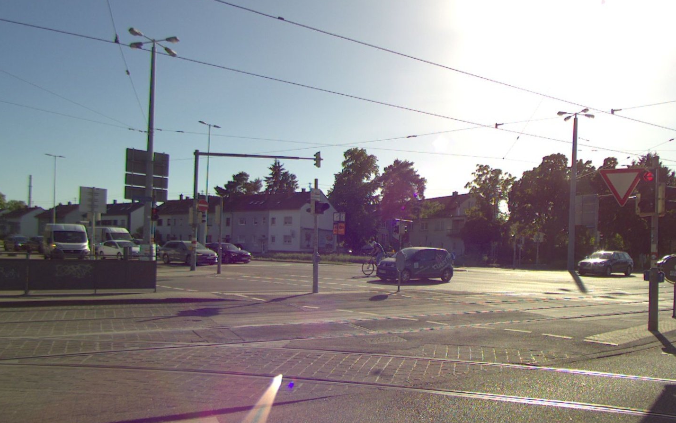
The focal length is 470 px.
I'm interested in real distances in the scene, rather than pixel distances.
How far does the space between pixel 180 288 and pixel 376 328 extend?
8.38m

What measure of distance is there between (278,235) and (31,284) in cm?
6046

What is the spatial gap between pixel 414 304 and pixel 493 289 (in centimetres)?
588

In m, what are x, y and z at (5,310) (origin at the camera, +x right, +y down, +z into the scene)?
(-6.59, 1.91, 9.78)

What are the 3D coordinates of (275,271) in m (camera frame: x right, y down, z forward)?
(-3.08, 2.91, 23.53)

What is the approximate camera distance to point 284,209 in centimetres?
7184

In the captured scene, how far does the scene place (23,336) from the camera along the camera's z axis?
24.1 ft

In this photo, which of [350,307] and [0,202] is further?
[0,202]

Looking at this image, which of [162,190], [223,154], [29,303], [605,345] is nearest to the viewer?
[605,345]

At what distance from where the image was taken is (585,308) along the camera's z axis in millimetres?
11643

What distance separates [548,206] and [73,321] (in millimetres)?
59129

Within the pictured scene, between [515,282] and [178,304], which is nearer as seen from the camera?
[178,304]

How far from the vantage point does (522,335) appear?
770 cm

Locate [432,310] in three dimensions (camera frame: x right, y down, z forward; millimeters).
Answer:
(2266, 2270, 10883)

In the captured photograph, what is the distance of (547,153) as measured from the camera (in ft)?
189

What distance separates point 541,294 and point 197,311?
35.6ft

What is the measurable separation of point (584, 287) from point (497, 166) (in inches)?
1871

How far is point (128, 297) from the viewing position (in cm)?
1131

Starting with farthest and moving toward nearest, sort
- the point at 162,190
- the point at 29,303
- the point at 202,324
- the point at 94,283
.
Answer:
the point at 162,190
the point at 94,283
the point at 29,303
the point at 202,324

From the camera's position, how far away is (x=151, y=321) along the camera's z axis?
349 inches

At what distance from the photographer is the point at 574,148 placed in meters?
38.3

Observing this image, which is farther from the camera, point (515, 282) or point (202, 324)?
point (515, 282)

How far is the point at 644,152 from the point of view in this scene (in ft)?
244
